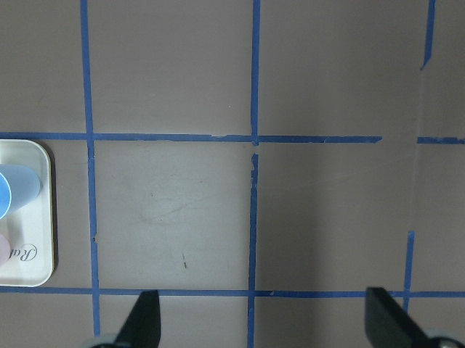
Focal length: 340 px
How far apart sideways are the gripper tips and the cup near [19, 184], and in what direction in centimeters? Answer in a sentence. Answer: It comes to 29.5 cm to the left.
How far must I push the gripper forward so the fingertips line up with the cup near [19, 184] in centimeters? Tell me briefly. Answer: Approx. 27.9 cm.
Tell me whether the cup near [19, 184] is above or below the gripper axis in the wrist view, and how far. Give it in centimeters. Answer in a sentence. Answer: It's 1.4 cm up.
